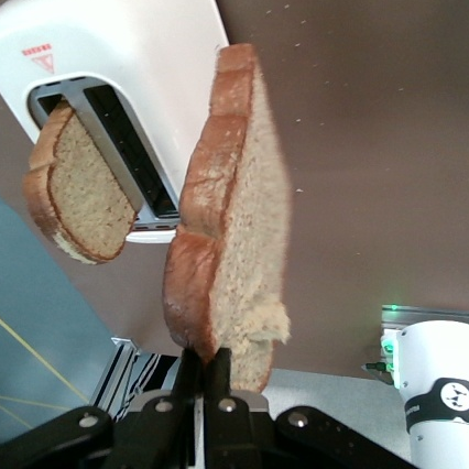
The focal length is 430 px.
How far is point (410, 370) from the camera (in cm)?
61.8
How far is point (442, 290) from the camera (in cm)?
59.9
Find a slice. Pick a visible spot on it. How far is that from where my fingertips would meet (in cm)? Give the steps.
Where the fingertips would meet: at (205, 370), depth ~ 16.4 cm
Slice: at (225, 264), depth ~ 14.3 cm
Ahead = object depth - fingertip depth = 14.3 - 16.4 = -2.1 cm
Right of the fingertips ~ 0.8 cm
Down from the fingertips ~ -4.4 cm
Total distance = sqrt(ahead**2 + right**2 + down**2) = sqrt((-2.1)**2 + 0.8**2 + (-4.4)**2) = 4.9 cm
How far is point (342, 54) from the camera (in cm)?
39.5
